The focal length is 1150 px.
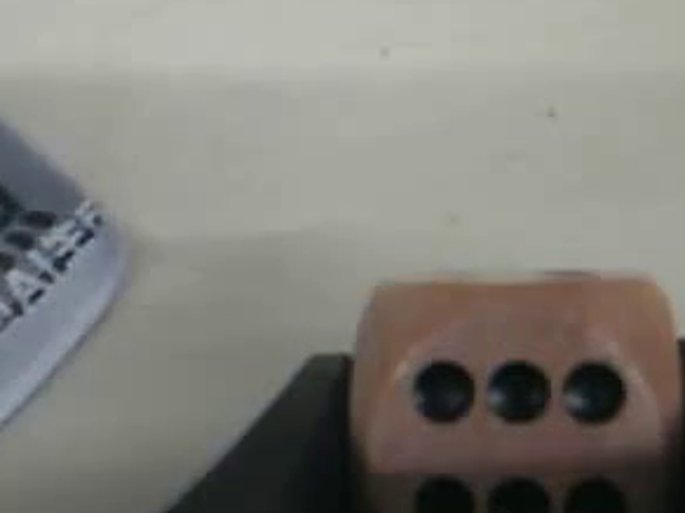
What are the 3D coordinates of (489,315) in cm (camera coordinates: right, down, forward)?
(1.3, 0.5, 10.5)

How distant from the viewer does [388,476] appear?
0.347 feet

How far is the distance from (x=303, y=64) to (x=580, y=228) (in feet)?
0.190

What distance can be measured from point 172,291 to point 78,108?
0.032 meters

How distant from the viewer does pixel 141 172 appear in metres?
0.188

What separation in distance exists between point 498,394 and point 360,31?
101mm

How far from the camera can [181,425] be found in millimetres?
194

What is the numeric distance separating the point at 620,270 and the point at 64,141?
0.322ft

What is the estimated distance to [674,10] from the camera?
0.672 feet

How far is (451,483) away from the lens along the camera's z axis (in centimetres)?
10.8

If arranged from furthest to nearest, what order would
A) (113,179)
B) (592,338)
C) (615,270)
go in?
(615,270)
(113,179)
(592,338)

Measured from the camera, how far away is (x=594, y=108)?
0.203 m

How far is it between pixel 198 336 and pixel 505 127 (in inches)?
2.48

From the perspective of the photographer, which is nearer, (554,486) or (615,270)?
(554,486)

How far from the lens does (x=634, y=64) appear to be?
20.4 cm

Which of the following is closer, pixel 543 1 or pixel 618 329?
pixel 618 329

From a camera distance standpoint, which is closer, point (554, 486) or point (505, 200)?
point (554, 486)

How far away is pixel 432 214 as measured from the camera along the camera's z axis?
0.199 metres

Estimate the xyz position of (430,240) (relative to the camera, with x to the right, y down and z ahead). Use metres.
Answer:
(0.015, -0.003, 0.199)

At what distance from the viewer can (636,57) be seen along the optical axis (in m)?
0.204

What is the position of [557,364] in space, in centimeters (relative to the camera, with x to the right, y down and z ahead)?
(1.9, 1.0, 10.3)

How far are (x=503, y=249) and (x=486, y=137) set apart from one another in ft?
0.066

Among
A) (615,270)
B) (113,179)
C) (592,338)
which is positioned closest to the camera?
(592,338)
